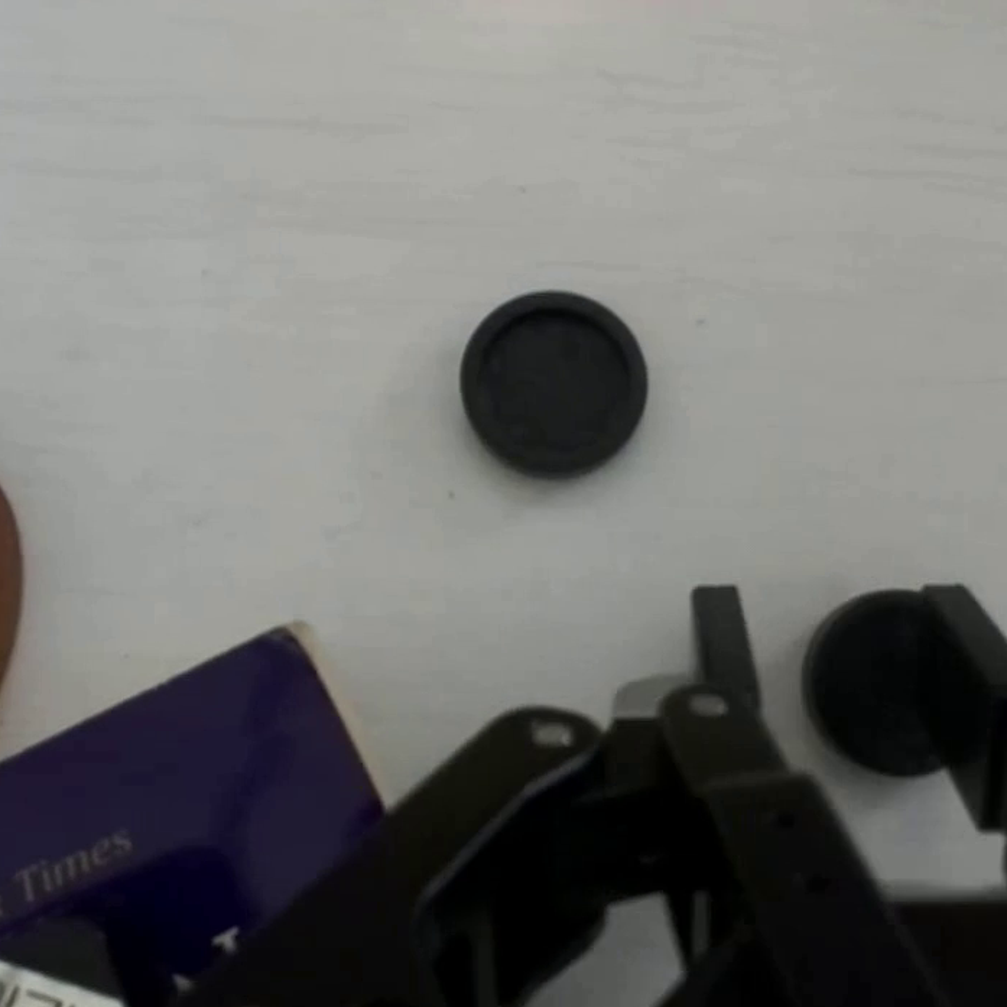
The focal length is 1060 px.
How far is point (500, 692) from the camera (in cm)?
17.4
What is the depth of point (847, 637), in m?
0.174
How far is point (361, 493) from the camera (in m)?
0.176
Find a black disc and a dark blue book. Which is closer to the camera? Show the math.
Black disc: at (554, 366), depth ≈ 17.8 cm
Dark blue book: at (136, 840), depth ≈ 13.6 cm
Comparison: 13.6 < 17.8
Closer to the camera: dark blue book
